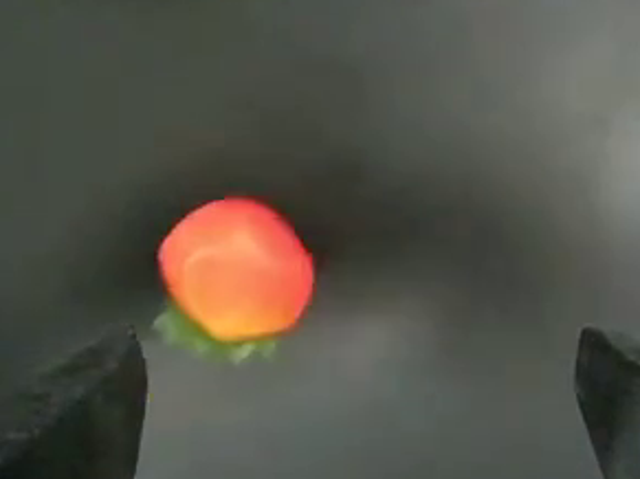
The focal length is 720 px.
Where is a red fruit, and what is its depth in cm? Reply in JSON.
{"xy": [234, 258], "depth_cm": 14.6}
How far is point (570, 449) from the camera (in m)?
0.182
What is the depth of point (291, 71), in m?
0.171
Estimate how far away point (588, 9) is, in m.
0.166
